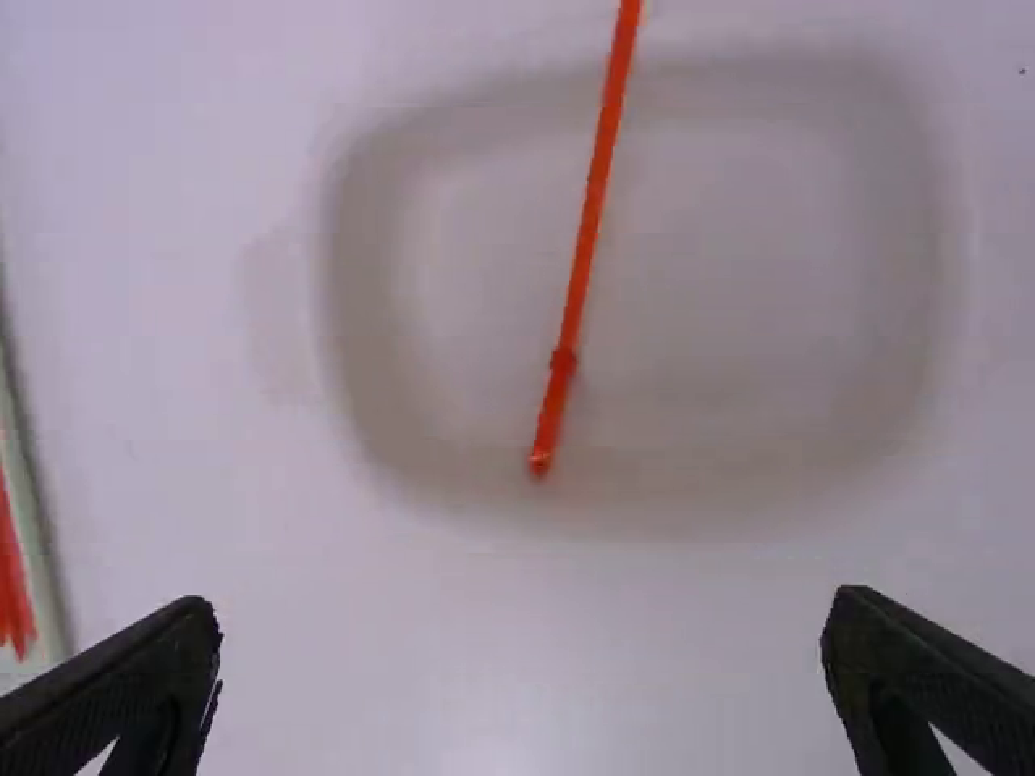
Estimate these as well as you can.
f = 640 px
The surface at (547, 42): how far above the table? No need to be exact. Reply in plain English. Relative to the table, the height of the surface at (547, 42) is 0 inches.
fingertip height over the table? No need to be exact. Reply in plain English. The tool tip's height over the table is 6 inches.
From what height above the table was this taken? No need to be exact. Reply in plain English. The camera is 9 inches above the table.
